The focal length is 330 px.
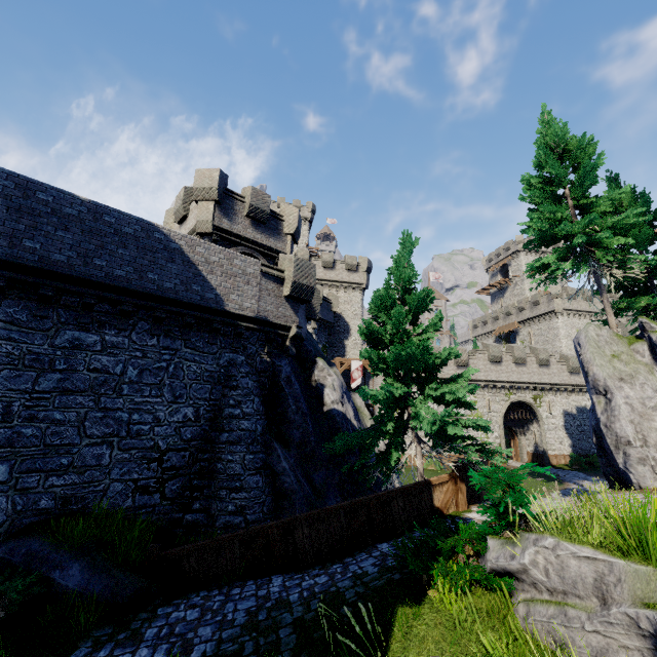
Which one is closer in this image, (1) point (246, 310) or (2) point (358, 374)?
(1) point (246, 310)

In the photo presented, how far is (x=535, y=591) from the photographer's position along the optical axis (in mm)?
4742

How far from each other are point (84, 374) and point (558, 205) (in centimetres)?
2078

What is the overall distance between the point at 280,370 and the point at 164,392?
4.56 meters

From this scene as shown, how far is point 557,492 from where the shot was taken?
5.64 meters

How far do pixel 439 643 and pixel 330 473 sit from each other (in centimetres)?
887

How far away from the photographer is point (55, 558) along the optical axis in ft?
25.8

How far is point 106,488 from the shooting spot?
31.8ft

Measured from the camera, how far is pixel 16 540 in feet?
26.6

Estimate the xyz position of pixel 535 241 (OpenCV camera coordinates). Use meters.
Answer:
(11.30, -4.74, 17.95)

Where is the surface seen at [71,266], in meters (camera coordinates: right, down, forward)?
(-7.52, -1.82, 9.60)

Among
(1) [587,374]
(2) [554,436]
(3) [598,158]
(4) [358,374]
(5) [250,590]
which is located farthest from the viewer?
(2) [554,436]

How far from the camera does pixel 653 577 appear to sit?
3.77 m

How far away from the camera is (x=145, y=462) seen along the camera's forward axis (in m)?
10.4

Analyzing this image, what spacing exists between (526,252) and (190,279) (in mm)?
68754

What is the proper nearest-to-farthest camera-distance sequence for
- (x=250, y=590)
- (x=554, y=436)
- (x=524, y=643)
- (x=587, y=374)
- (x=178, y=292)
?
(x=524, y=643) < (x=250, y=590) < (x=178, y=292) < (x=587, y=374) < (x=554, y=436)

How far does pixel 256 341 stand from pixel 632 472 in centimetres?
1375

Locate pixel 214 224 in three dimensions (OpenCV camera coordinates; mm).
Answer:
(-6109, -5561, 17531)

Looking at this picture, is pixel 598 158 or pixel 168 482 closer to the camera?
pixel 168 482

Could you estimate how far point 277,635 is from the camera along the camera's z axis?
231 inches

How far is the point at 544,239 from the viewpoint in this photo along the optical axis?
1788 centimetres

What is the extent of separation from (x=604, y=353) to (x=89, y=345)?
18.5 metres
